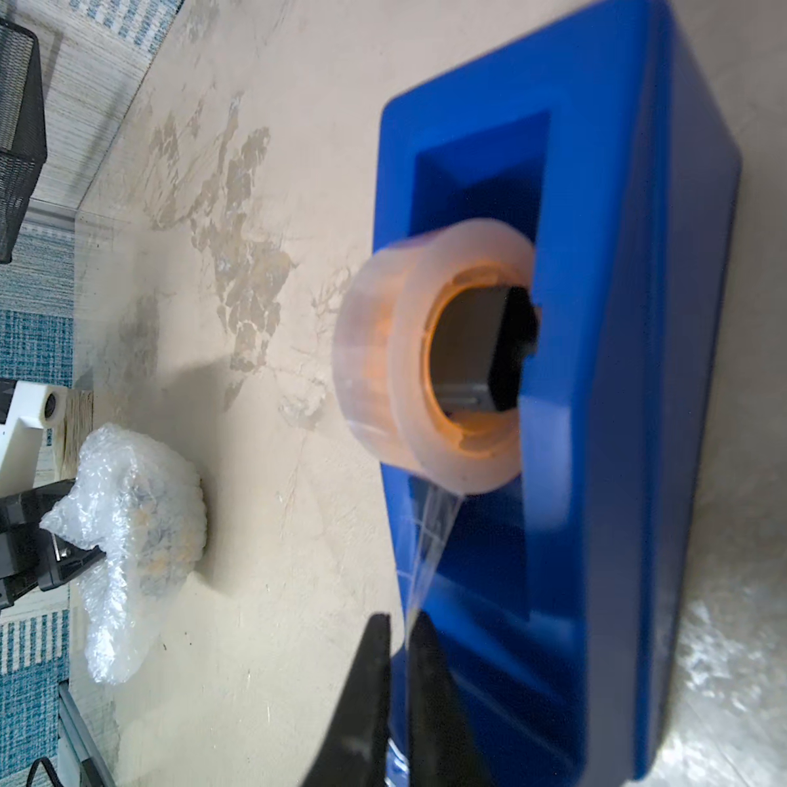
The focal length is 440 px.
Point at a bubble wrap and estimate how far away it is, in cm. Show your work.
Location: (131, 509)
Endpoints: (45, 516), (178, 589)
Size in pixels = sqrt((178 - 45)**2 + (589 - 516)**2) = 152 px
True size ~ 8.5 cm
Distance from the camera = focal length * true size / size in pixels = 440 * 8.5 / 152 = 24.6 cm
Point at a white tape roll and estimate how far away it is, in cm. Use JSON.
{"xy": [464, 449], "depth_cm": 8.3}
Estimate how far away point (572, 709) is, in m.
0.087
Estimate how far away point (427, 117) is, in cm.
9.1
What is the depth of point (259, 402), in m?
0.276
